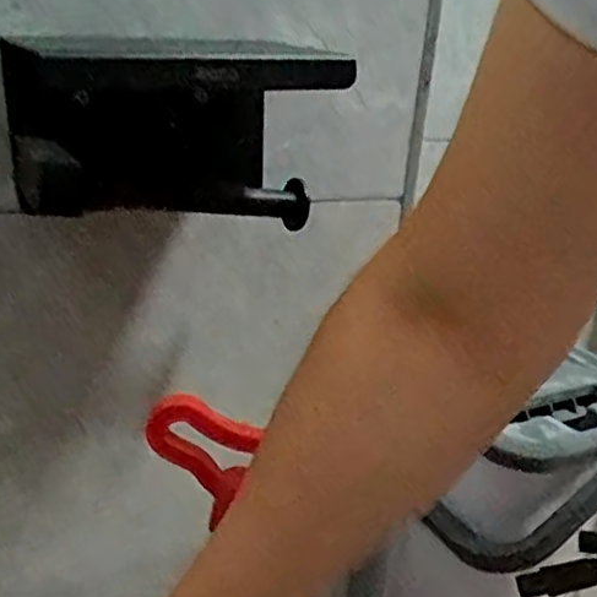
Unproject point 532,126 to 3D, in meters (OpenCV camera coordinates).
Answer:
(0.085, -0.063, 0.274)

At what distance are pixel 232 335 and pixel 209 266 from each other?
5.3 centimetres

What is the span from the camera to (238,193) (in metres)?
0.389

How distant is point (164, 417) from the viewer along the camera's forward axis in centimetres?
37.6

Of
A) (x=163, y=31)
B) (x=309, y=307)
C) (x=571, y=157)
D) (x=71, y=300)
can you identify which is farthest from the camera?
(x=309, y=307)

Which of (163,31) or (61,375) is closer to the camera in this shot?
(163,31)

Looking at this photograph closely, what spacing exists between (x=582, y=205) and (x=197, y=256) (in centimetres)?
25.8

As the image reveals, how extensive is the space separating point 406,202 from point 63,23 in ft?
0.804

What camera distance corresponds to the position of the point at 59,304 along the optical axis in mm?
442

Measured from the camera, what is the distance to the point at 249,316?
1.668 ft

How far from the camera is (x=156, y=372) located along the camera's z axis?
1.602 feet

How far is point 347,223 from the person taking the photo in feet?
1.682

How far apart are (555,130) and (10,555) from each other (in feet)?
1.388

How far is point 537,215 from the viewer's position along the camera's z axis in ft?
0.930

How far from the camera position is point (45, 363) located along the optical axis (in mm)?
450

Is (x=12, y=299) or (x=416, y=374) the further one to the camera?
(x=12, y=299)

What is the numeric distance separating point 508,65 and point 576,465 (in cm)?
36.5

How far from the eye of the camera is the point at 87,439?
48.6cm

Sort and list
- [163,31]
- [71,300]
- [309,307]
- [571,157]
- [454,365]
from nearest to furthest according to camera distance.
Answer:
[571,157] < [454,365] < [163,31] < [71,300] < [309,307]

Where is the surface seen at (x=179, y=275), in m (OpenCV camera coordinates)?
(-0.074, -0.014, 0.471)

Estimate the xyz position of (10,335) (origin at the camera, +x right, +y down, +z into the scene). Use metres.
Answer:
(-0.164, 0.021, 0.434)

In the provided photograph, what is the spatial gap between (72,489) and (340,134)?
0.290m

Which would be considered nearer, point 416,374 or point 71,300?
point 416,374
